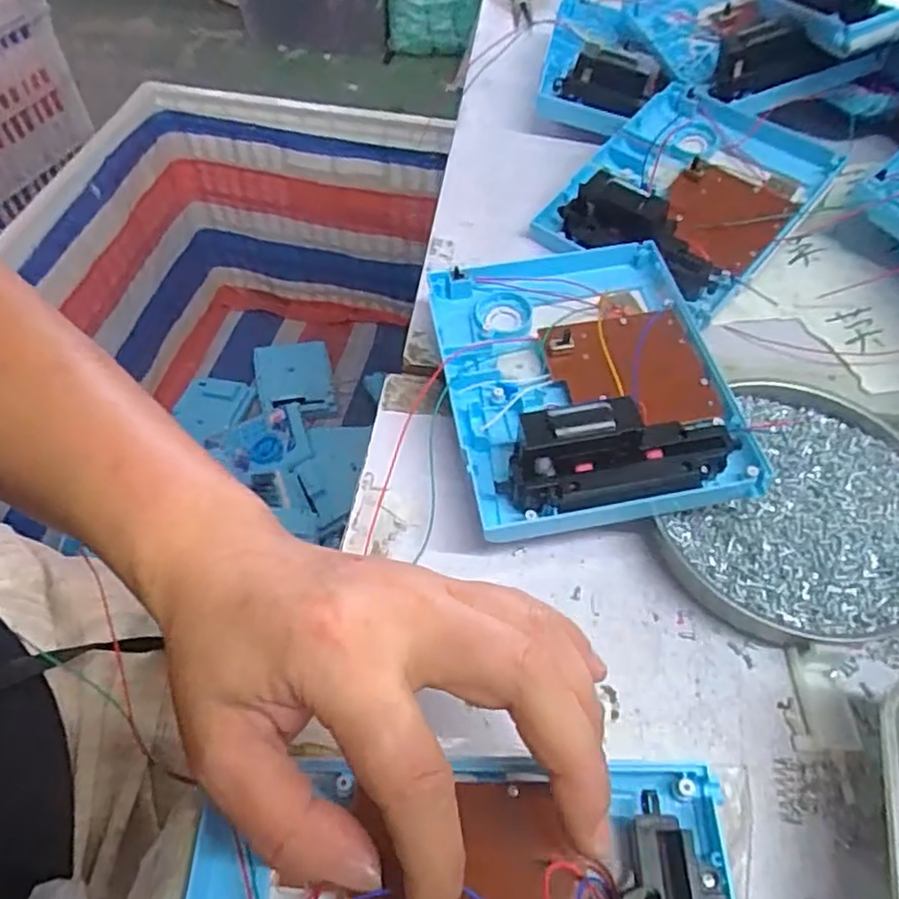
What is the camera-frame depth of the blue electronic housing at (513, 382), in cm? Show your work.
Edge pixels: (454, 428), (720, 373)
Physical span parallel to the image plane ≈ 13.6 cm
Apparent span = √((720 − 454)² + (428 − 373)²) = 272 px
Focal length ≈ 670 px
Depth = focal length × physical span ÷ apparent span = 670 × 13.6 ÷ 272 = 33.5 cm
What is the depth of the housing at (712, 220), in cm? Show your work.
Edge pixels: (531, 233), (842, 157)
Physical span parallel to the image plane ≈ 20.4 cm
Apparent span = √((842 − 531)² + (233 − 157)²) = 320 px
Depth = focal length × physical span ÷ apparent span = 670 × 20.4 ÷ 320 = 42.7 cm
